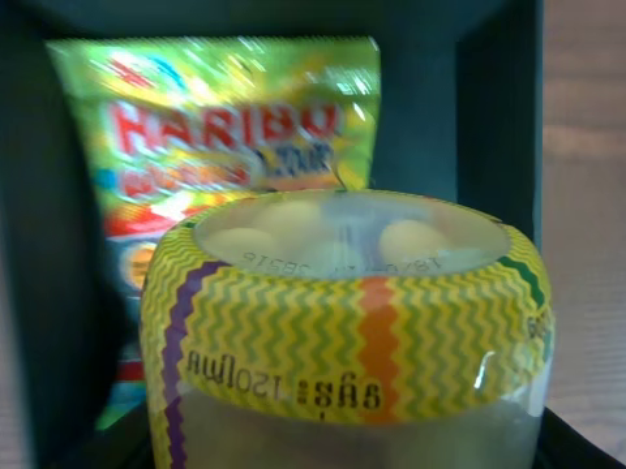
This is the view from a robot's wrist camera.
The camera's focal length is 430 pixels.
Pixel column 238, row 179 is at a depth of 19.4 cm.
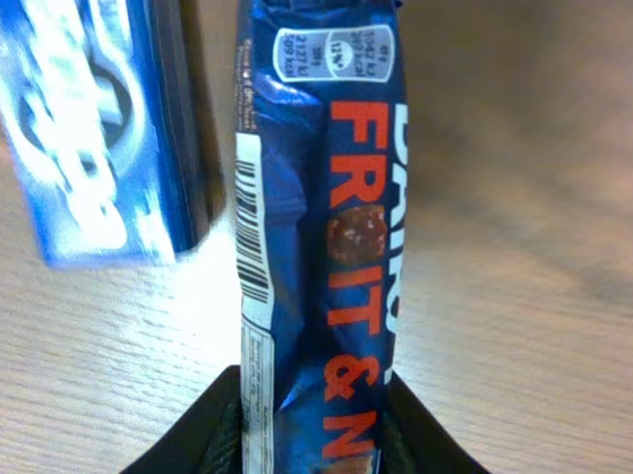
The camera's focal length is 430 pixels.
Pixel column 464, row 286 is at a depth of 12.8 cm.
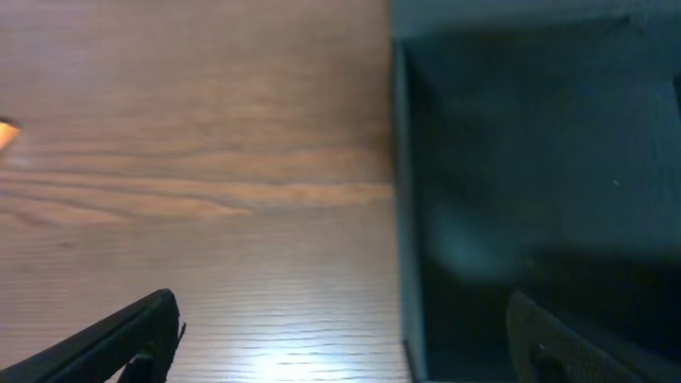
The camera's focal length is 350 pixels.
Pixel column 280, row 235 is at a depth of 26.0 cm.
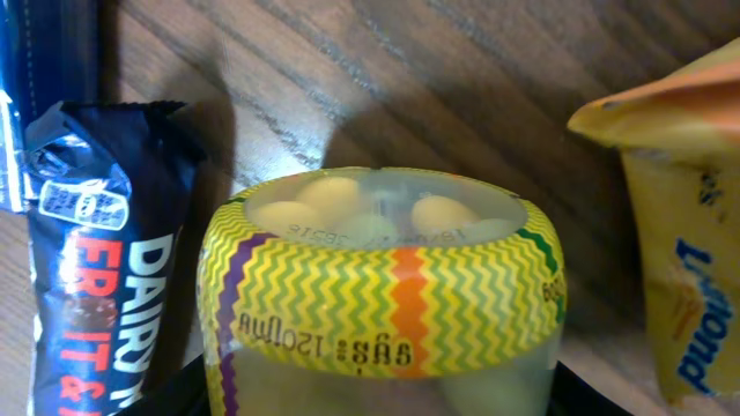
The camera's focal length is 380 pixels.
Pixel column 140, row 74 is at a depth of 9.2 cm.
